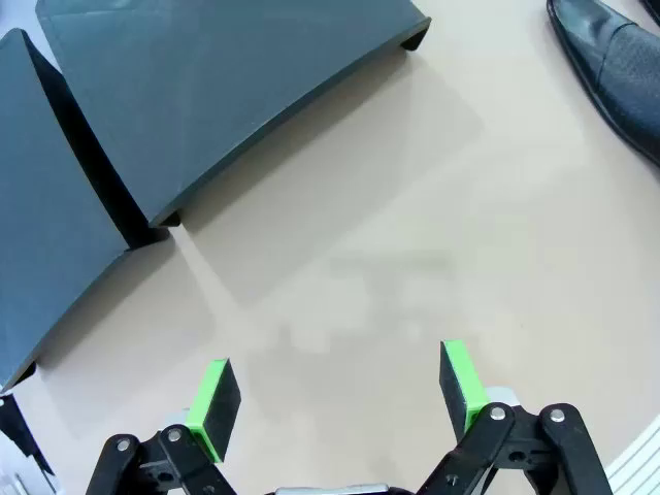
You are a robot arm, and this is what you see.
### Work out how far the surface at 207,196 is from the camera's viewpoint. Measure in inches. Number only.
10.6

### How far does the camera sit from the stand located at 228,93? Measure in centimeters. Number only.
19.7

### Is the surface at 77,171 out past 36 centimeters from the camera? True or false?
false

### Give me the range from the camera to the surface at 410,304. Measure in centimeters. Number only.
23.9

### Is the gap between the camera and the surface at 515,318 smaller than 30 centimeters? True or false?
true

